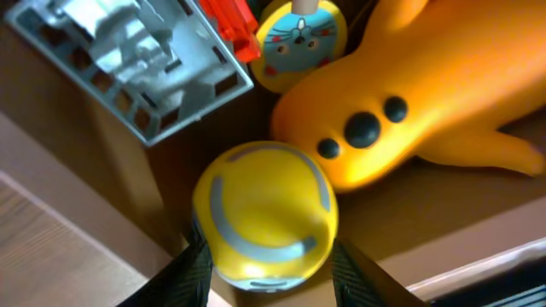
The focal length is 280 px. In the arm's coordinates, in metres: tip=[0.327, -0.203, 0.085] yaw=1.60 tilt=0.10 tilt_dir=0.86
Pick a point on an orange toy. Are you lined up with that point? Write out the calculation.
Orange toy: pixel (440, 78)
Going straight down, the gripper lands at: (271, 252)
Gap right in the picture ≈ 0.065 m
Gap up in the picture ≈ 0.050 m
Picture right, in the arm's axes = (cos(yaw), sin(yaw)) = (cos(1.60), sin(1.60)) = (-0.029, 1.000)
Picture up, in the arm's axes = (-sin(yaw), cos(yaw)) = (-1.000, -0.029)
Move = gap right × picture right + gap up × picture up = 0.065 × (-0.029, 1.000) + 0.050 × (-1.000, -0.029) = (-0.052, 0.064) m
Goal = tip + move = (0.327, -0.203) + (-0.052, 0.064) = (0.275, -0.139) m
Distance to move = √((-0.052)² + 0.064²) = 0.082 m
Lined up (within 0.02 m)? 0.082 ≥ 0.02, so no
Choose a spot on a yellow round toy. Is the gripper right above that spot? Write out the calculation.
Yellow round toy: pixel (302, 39)
Going straight down, the gripper lands at: (271, 252)
Gap right in the picture ≈ 0.017 m
Gap up in the picture ≈ 0.060 m
Picture right, in the arm's axes = (cos(yaw), sin(yaw)) = (cos(1.60), sin(1.60)) = (-0.029, 1.000)
Picture up, in the arm's axes = (-sin(yaw), cos(yaw)) = (-1.000, -0.029)
Move = gap right × picture right + gap up × picture up = 0.017 × (-0.029, 1.000) + 0.060 × (-1.000, -0.029) = (-0.060, 0.015) m
Goal = tip + move = (0.327, -0.203) + (-0.060, 0.015) = (0.267, -0.188) m
Distance to move = √((-0.060)² + 0.015²) = 0.062 m
Lined up (within 0.02 m)? 0.062 ≥ 0.02, so no
